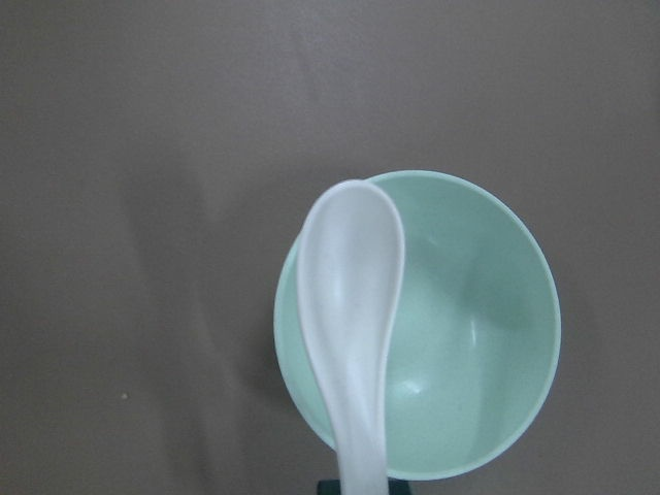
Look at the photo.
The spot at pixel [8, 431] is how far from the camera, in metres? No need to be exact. 0.22 m
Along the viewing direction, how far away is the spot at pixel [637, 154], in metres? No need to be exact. 0.32 m
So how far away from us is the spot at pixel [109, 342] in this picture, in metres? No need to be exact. 0.23 m
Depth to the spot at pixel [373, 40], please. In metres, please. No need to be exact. 0.29 m
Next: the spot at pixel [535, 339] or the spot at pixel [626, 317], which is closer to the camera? the spot at pixel [535, 339]
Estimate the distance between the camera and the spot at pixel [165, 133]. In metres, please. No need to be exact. 0.26 m
